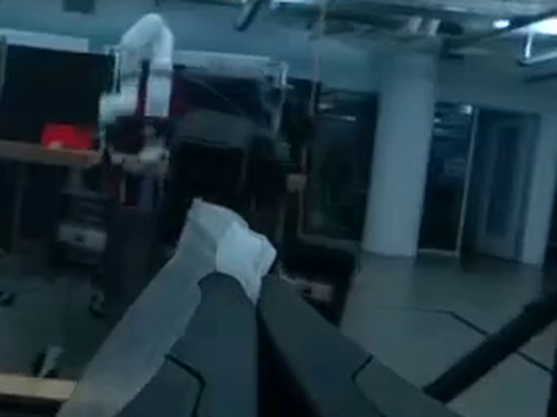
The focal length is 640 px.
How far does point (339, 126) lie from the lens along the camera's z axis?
5.339 meters

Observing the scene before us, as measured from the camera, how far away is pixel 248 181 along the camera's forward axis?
0.391 meters

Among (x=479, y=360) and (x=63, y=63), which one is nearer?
(x=479, y=360)

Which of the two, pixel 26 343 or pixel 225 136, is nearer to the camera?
pixel 225 136

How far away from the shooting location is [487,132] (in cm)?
543.8

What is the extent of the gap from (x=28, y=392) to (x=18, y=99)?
13.267 ft

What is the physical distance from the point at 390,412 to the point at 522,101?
5802 millimetres

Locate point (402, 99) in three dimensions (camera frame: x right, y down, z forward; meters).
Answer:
(0.989, -0.896, 5.371)

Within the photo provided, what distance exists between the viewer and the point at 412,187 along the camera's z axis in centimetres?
538.7

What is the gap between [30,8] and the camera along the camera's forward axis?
190.44 inches

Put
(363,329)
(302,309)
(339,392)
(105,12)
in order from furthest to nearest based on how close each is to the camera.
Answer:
(105,12), (363,329), (302,309), (339,392)

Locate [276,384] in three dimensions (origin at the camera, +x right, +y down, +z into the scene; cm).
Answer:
(-0.1, 2.2, 8.0)

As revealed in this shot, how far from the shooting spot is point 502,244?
5.504 meters

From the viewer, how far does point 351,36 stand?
532.4 cm

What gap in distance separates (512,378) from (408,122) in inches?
94.80

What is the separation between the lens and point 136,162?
269.7 centimetres

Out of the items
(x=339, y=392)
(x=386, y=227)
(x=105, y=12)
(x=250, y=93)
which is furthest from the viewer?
(x=386, y=227)

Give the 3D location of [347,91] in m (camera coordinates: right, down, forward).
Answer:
(0.545, -0.963, 5.333)

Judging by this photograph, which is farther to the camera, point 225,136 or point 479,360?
point 479,360

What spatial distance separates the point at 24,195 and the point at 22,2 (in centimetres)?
218.8

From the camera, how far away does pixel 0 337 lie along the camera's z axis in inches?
115.27

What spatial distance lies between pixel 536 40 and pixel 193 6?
2.807 metres

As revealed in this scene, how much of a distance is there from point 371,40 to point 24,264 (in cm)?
337.6
